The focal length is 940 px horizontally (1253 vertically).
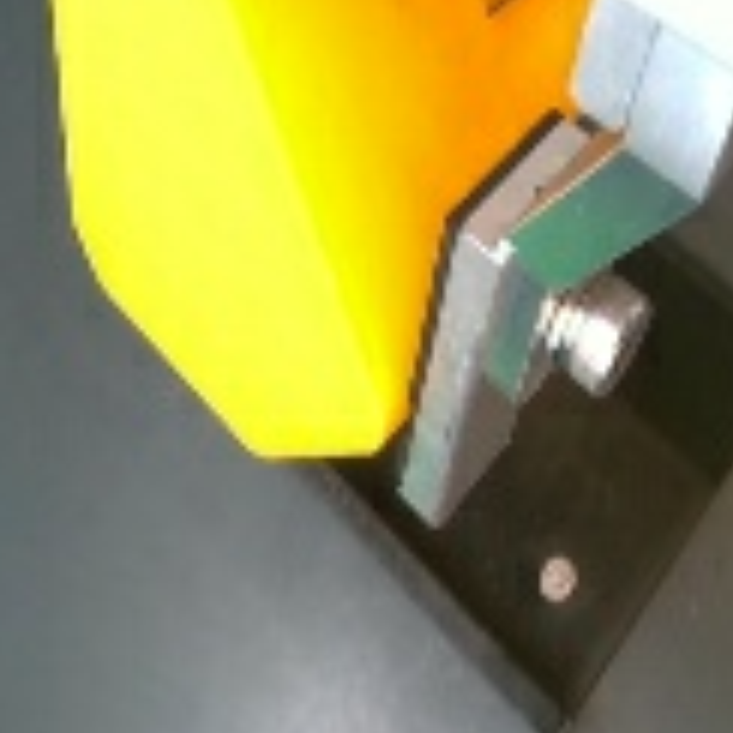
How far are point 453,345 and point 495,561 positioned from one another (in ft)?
0.629

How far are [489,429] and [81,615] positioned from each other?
23.7 centimetres

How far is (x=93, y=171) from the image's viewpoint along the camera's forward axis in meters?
0.153

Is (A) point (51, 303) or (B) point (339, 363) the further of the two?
(A) point (51, 303)

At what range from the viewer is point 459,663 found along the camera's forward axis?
0.305 meters

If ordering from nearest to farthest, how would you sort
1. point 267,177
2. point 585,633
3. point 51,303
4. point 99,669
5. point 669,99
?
point 669,99 → point 267,177 → point 585,633 → point 99,669 → point 51,303

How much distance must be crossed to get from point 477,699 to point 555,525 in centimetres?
4.8

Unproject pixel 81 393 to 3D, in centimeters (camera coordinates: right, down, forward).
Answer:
(-10.8, 0.7, 34.8)

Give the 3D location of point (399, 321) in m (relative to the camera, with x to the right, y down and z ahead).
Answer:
(0.004, -0.004, 0.129)

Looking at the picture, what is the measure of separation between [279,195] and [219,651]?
21.8 cm

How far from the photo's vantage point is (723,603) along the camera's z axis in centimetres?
29.7

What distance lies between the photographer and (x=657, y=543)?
297 millimetres

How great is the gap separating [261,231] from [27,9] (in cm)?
30.8

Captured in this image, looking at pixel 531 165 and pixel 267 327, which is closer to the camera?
pixel 531 165

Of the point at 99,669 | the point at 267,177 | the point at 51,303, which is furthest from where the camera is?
the point at 51,303

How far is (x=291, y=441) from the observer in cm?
14.8

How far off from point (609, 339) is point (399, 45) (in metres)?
0.045

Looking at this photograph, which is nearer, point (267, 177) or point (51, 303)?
point (267, 177)

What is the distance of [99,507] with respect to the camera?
33.7 cm

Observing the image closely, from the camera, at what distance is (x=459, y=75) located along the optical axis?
0.467 ft

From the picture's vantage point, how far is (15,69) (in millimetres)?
385

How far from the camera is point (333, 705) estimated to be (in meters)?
0.308

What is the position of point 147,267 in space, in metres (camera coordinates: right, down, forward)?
(-0.036, -0.012, 0.155)
